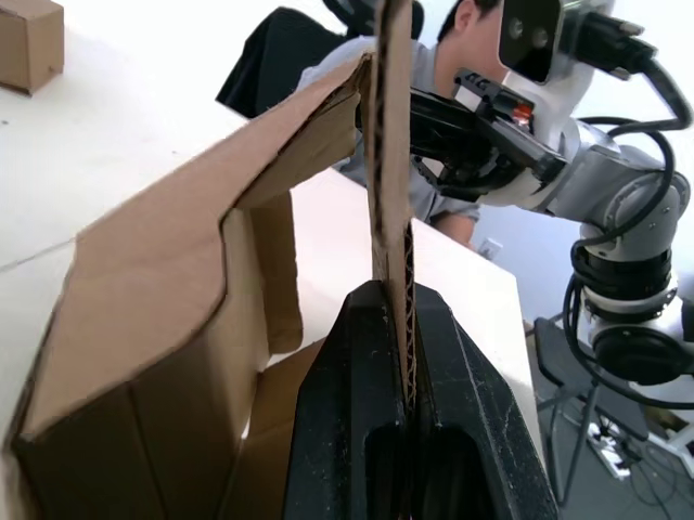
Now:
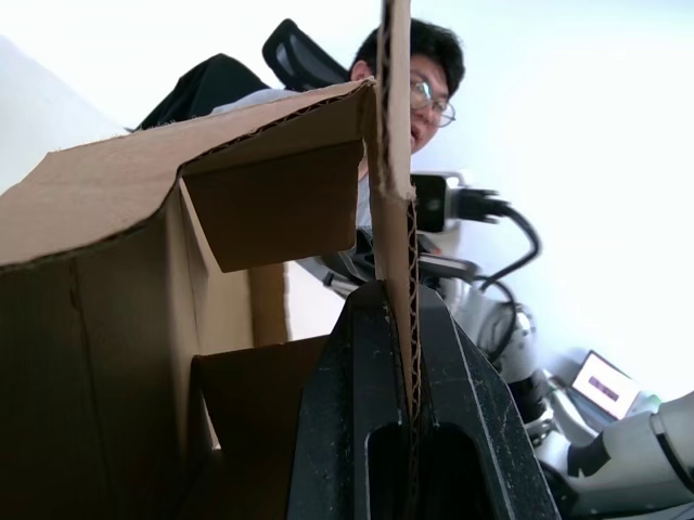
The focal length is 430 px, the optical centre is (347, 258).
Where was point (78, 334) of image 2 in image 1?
on the gripper
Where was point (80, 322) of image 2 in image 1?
on the gripper
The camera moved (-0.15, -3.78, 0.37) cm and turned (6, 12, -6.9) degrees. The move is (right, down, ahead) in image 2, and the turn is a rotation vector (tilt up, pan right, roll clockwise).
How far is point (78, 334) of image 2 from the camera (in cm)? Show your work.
In image 1: it moves with the camera, so can't triangulate
Depth by eye ≈ 7.3 cm
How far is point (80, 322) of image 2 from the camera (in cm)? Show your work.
In image 1: it moves with the camera, so can't triangulate
Depth by eye ≈ 7.4 cm
